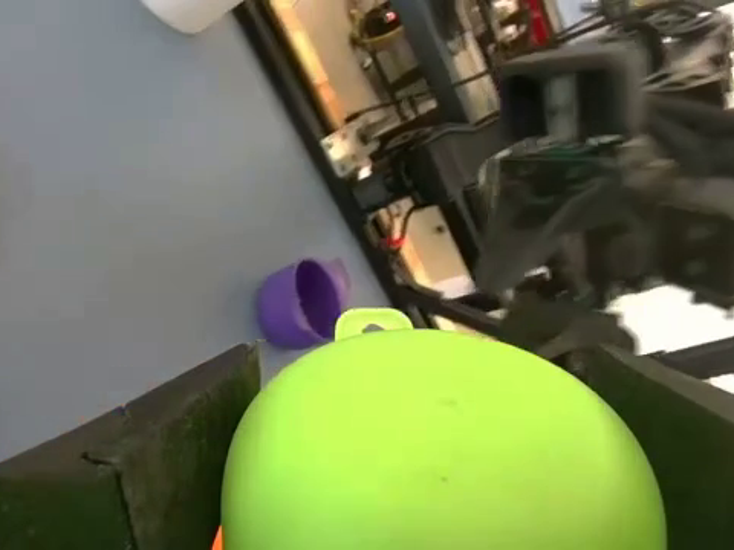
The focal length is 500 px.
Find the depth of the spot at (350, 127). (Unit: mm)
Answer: 686 millimetres
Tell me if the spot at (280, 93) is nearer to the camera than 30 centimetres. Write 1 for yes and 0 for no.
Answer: 0
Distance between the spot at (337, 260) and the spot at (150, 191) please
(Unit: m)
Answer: 0.246 metres
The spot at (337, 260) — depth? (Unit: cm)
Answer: 56.9 centimetres
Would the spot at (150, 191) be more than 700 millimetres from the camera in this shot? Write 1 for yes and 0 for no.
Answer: 0
